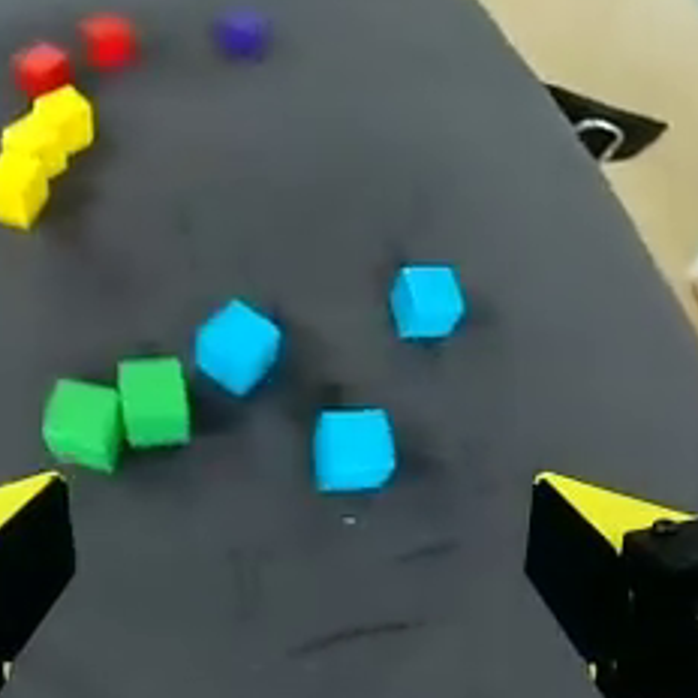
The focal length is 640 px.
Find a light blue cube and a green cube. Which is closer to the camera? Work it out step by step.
Light blue cube: at (428, 299), depth ≈ 34.9 cm
Green cube: at (154, 389), depth ≈ 28.3 cm
Depths: 28.3 < 34.9
Closer: green cube
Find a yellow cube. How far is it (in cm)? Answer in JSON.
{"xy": [13, 185], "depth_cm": 34.6}
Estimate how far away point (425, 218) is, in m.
0.431
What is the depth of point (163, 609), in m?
0.244
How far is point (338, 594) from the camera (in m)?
0.263
